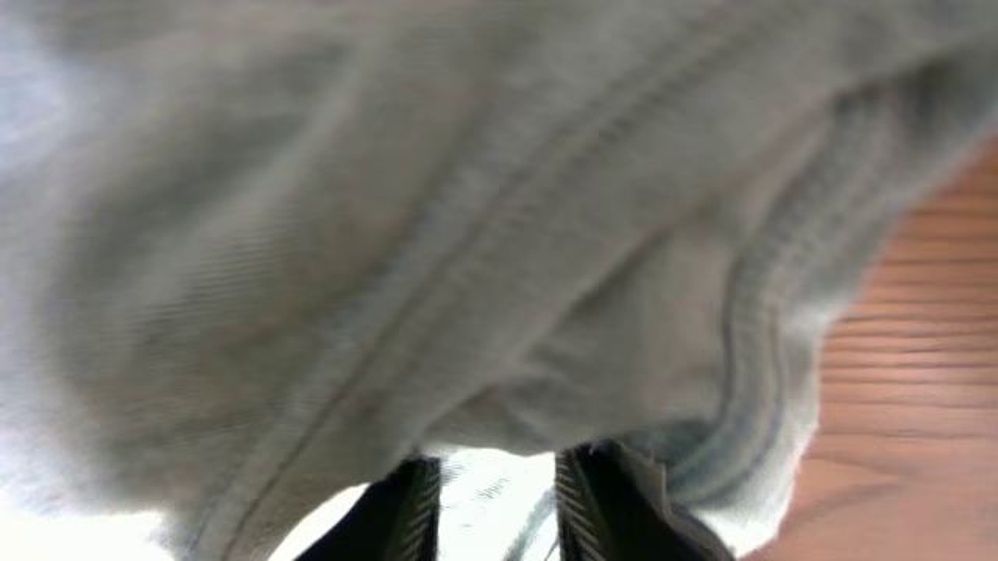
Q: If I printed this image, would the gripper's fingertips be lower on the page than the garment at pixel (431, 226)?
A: Yes.
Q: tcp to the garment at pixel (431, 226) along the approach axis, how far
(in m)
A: Close to 0.024 m.
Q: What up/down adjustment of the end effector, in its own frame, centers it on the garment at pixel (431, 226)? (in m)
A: You'd move 0.039 m up.
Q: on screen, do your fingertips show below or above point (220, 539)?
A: The fingertips appear above point (220, 539) in the photo.
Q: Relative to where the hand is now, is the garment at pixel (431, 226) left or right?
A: For the garment at pixel (431, 226), it's left.
